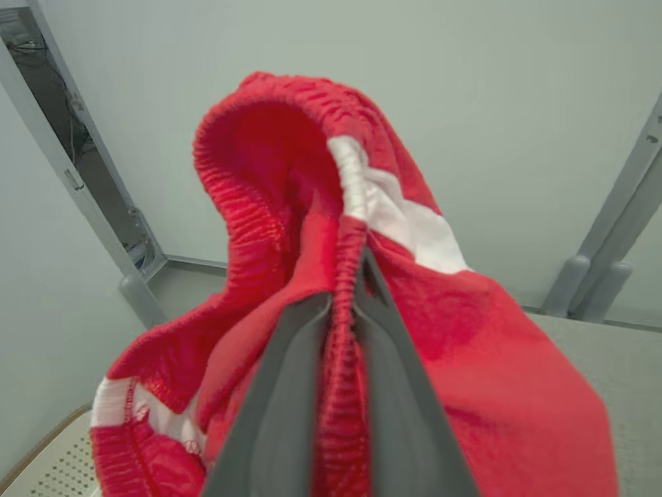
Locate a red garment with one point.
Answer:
(478, 346)

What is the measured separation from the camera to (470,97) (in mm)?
474

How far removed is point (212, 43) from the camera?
0.51 metres

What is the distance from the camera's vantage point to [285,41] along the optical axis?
0.49m

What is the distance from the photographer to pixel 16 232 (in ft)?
1.43

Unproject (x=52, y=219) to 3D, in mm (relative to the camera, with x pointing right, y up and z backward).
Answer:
(-412, 43, -479)

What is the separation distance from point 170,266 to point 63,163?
483mm

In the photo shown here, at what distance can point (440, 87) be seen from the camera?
476 millimetres

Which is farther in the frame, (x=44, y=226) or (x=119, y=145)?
(x=119, y=145)

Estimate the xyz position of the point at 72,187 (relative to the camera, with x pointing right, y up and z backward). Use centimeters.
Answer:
(-40.0, 9.4, -50.2)

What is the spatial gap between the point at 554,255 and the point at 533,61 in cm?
34.1

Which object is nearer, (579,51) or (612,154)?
(579,51)

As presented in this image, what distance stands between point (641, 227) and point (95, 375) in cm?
96.5

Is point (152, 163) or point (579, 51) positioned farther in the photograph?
point (152, 163)

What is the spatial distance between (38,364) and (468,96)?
75.6 centimetres

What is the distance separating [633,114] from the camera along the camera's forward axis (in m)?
0.44

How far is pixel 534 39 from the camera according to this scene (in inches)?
16.27

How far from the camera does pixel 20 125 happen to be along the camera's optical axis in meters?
0.42
